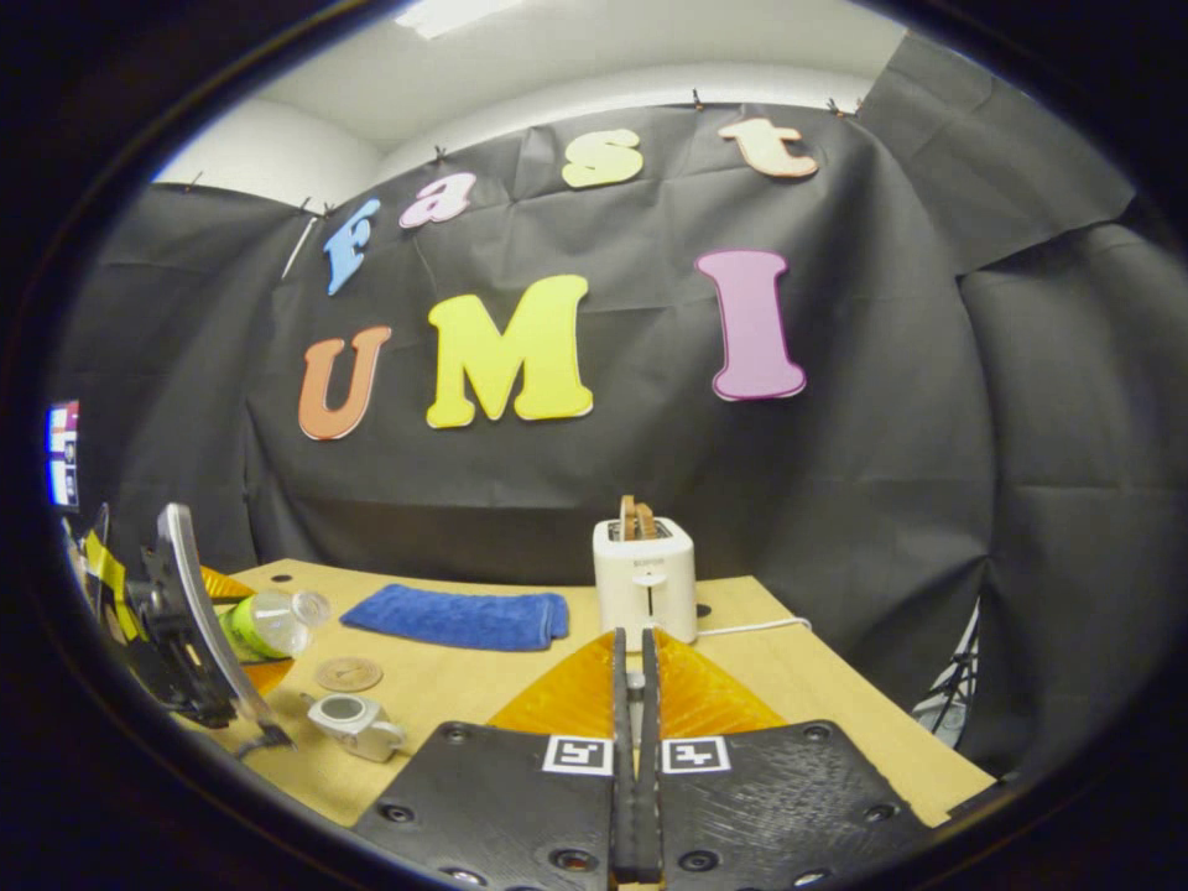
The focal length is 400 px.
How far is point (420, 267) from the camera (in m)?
0.725
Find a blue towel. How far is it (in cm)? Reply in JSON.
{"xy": [516, 623], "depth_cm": 48.9}
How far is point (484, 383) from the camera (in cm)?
68.6
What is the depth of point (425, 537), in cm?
67.4
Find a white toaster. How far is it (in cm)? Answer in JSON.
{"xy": [642, 564], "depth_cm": 42.0}
